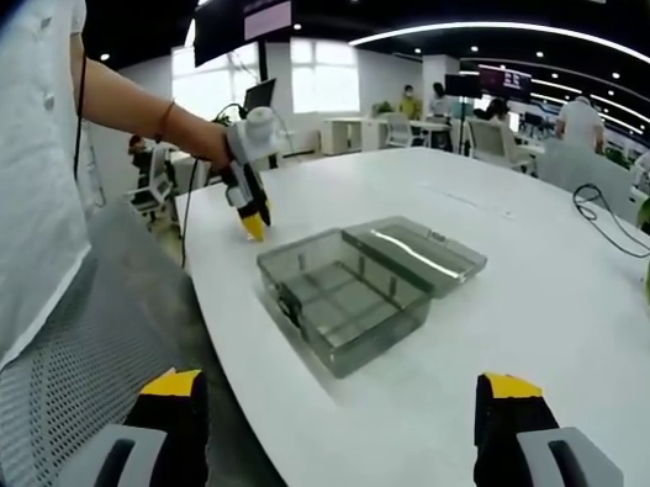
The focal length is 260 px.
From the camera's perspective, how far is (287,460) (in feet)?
0.449

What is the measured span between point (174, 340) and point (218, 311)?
71 mm

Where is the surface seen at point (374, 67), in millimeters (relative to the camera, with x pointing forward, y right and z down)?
(5000, 1057, -4135)

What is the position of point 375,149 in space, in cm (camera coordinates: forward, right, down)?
(381.2, 76.1, -146.1)

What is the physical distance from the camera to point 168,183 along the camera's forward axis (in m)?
2.326

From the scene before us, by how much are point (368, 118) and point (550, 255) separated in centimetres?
408.4

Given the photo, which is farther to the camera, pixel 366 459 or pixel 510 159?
pixel 510 159

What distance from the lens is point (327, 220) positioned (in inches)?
19.11

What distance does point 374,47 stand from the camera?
4.745m

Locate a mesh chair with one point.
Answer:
[64,380]

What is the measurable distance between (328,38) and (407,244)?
5926 millimetres

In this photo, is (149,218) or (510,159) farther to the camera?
(149,218)

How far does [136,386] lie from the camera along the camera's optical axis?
0.126m

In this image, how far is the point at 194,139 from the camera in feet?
1.076

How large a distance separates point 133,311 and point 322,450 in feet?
0.658

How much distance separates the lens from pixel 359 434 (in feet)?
0.501

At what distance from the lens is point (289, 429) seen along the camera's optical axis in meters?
0.160

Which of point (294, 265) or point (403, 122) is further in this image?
point (403, 122)
